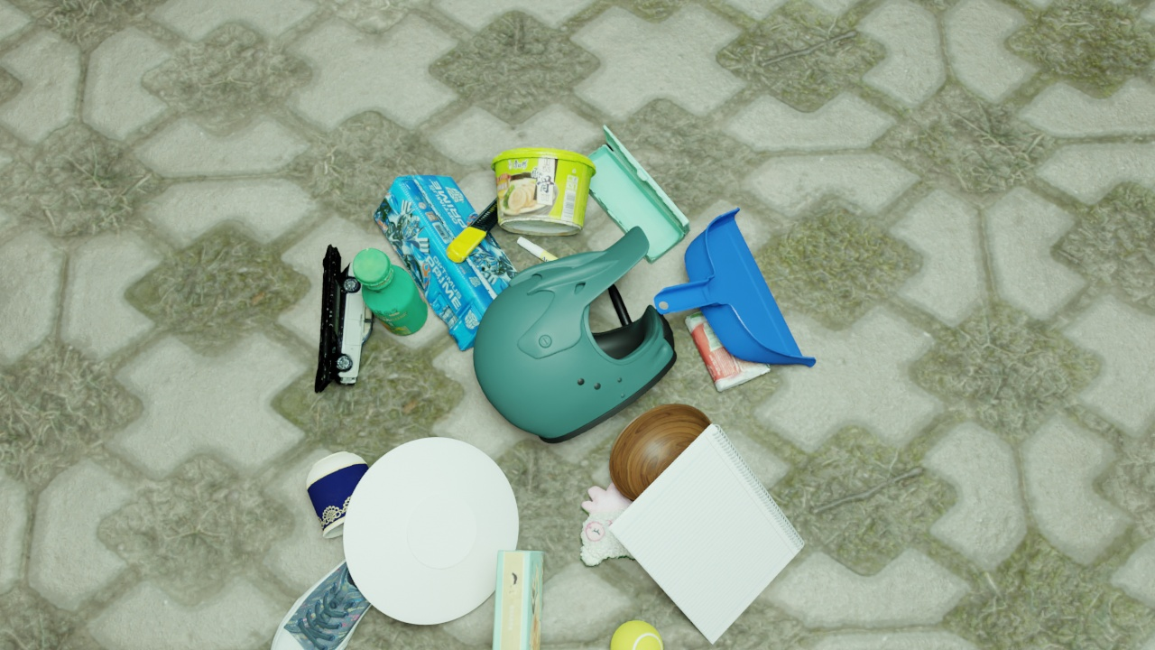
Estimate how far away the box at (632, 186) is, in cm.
116.9
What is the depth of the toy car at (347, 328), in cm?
113.5
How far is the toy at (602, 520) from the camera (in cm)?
108.1
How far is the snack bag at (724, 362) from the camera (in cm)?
114.0
